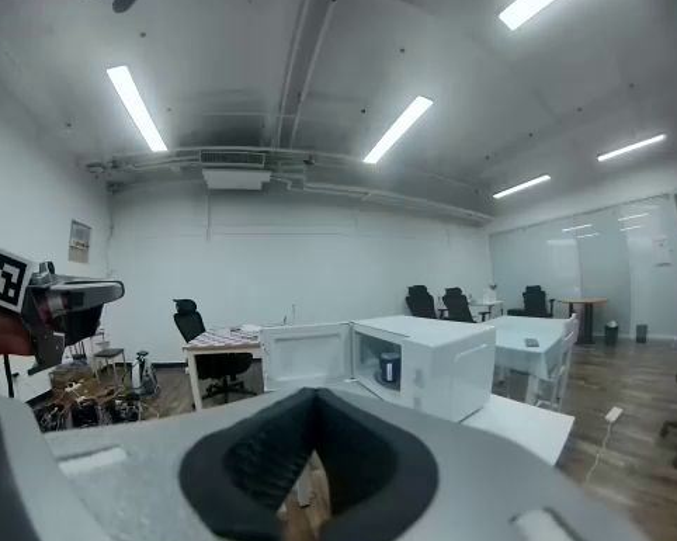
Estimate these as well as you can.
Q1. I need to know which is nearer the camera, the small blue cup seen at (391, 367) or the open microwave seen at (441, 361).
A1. The nearer one is the open microwave.

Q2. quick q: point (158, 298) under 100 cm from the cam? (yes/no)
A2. no

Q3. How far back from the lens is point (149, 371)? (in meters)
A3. 1.783 m from the camera.

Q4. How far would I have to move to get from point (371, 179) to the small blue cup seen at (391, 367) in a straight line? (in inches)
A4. The distance is about 166.2 in.

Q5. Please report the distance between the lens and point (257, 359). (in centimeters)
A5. Approximately 335.2 cm.

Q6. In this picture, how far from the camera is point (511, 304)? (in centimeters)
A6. I'd say 474.1 cm.

